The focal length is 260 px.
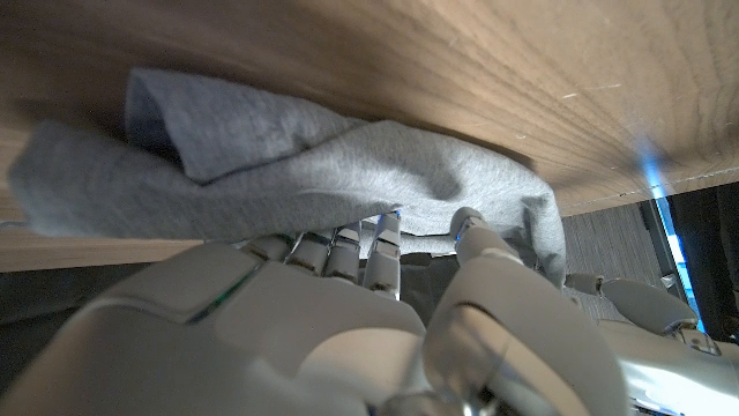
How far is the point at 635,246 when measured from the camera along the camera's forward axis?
1.391 metres

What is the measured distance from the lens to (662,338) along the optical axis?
0.224m

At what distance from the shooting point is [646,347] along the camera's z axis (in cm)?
22.1
